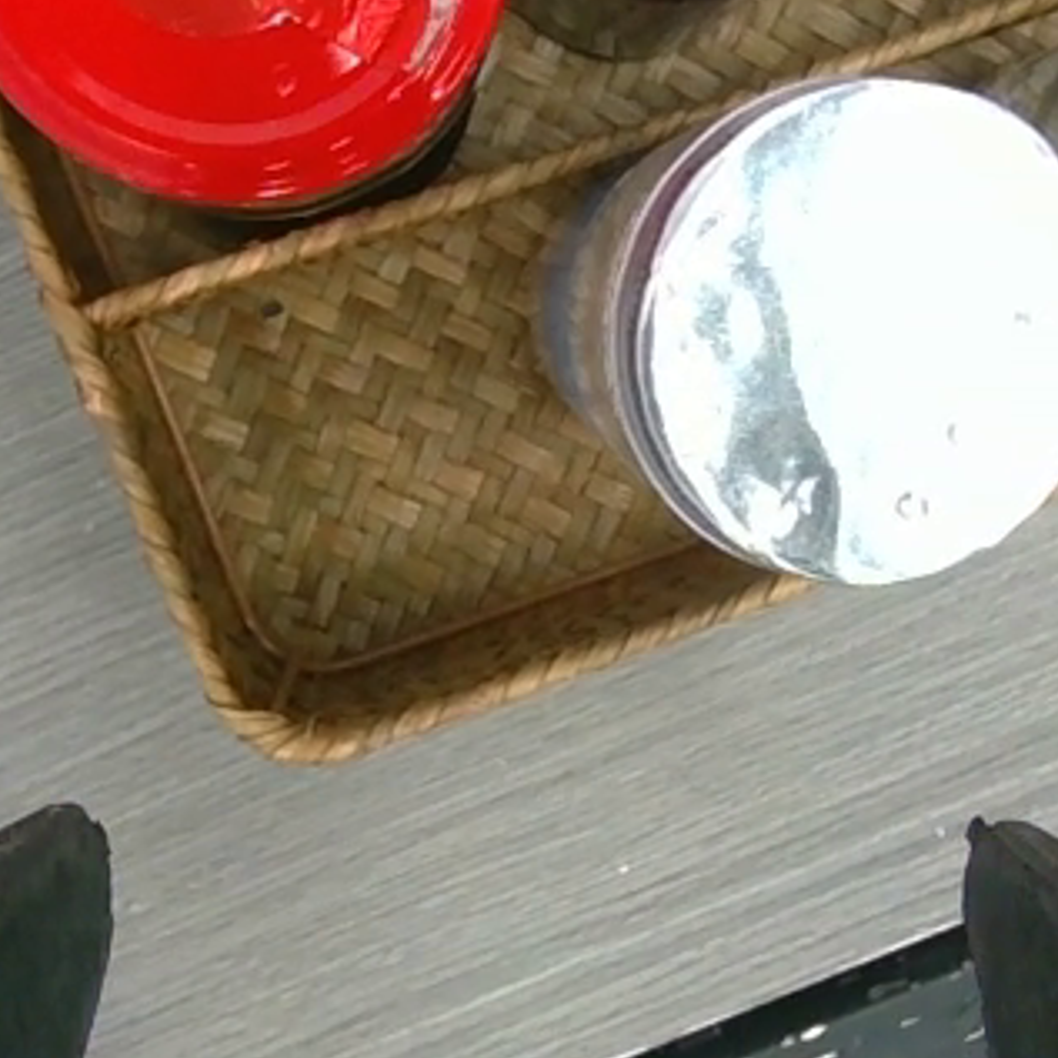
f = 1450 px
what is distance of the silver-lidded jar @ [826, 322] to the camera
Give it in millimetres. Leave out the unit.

160

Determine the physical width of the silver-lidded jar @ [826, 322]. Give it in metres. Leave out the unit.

0.057

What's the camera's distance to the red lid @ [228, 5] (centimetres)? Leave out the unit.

15.9

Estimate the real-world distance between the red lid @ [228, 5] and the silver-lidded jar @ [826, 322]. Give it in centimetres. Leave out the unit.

7.5

